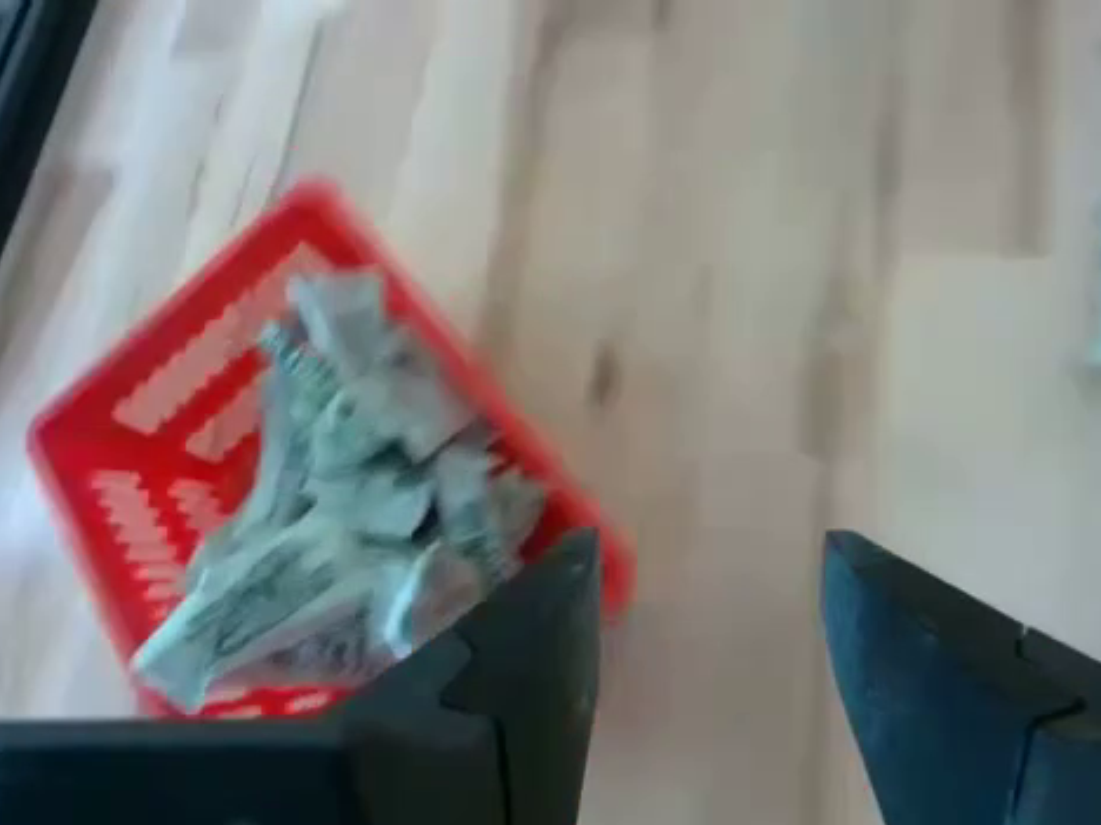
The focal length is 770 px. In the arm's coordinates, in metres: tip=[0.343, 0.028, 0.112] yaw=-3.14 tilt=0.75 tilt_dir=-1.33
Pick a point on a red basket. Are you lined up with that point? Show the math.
Red basket: at (144, 436)
Where the gripper would land if lowered vertically: (767, 640)
Error right in the image ~ -0.183 m
Error up in the image ~ 0.061 m
Image right, in the arm's axes = (cos(yaw), sin(yaw)) = (cos(-3.14), sin(-3.14)) = (-1.000, -0.002)
Image up, in the arm's axes = (-sin(yaw), cos(yaw)) = (0.002, -1.000)
Move = error right * image right + error up * image up = -0.183 * (-1.000, -0.002) + 0.061 * (0.002, -1.000) = (0.183, -0.061) m
Goal = tip + move = (0.343, 0.028) + (0.183, -0.061) = (0.526, -0.033) m
Length of the move = sqrt(0.183**2 + (-0.061)**2) = 0.193 m
Lined up (within 0.02 m)? 0.193 >= 0.02, so no
